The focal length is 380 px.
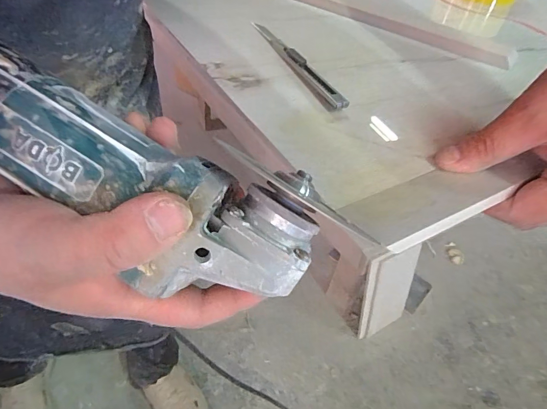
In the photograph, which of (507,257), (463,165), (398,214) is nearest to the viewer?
(398,214)

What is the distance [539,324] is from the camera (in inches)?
47.09

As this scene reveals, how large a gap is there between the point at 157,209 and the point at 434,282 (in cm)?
128.2

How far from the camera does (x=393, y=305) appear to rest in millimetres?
1089

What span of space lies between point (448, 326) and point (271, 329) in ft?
1.778

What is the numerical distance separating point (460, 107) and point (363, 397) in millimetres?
937

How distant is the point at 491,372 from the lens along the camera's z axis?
107.0 centimetres

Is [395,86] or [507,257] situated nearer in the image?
[395,86]

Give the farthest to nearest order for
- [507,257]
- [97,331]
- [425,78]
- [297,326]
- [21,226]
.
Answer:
[507,257] → [297,326] → [97,331] → [425,78] → [21,226]

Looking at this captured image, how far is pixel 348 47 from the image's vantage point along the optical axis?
377 millimetres

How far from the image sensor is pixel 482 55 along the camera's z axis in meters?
0.378

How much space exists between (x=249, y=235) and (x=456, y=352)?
1.160 m

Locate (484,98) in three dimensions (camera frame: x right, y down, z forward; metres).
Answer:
(0.174, -0.087, 0.315)

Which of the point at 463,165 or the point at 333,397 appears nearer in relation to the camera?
the point at 463,165

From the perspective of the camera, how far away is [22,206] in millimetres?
159

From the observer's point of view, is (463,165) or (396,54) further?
(396,54)

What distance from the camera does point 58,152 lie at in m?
0.172

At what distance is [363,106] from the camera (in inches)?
11.66

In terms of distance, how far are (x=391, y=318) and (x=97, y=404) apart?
82.7cm

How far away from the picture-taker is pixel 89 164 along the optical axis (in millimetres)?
172

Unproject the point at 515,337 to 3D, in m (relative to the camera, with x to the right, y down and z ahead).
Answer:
(0.734, 0.405, 1.164)

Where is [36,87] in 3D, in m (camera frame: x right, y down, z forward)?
(-0.110, -0.055, 0.179)

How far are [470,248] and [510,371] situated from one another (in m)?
0.421
